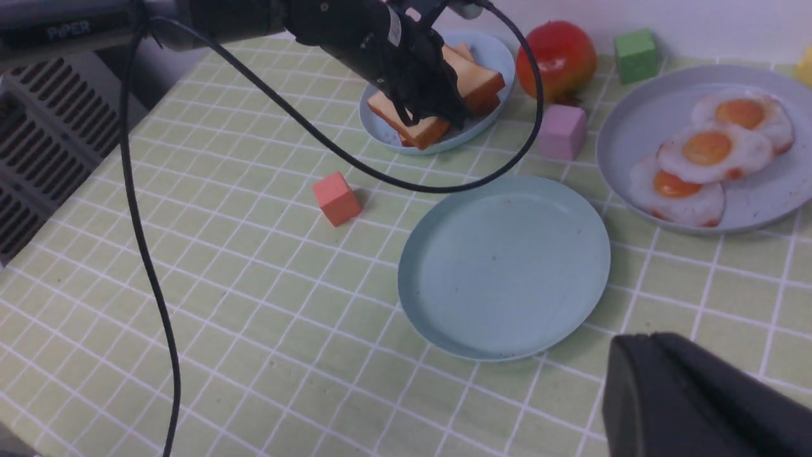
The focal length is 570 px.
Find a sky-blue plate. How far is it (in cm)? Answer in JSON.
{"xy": [503, 271], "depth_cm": 50.8}
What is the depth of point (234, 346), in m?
0.561
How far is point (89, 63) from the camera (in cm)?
99.4
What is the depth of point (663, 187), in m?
0.496
